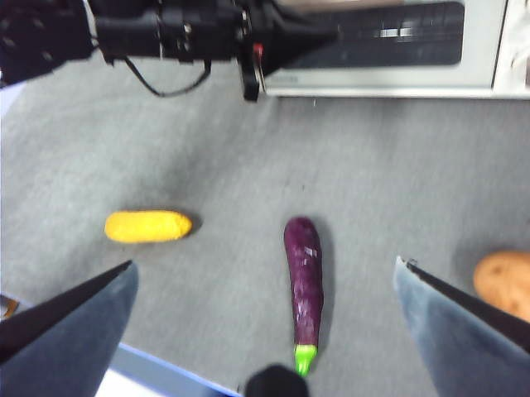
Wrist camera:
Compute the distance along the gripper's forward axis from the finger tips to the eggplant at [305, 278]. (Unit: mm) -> roughly 218mm
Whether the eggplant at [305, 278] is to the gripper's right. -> yes
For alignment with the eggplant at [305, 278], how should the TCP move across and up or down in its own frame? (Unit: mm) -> right: 36mm / down: 148mm
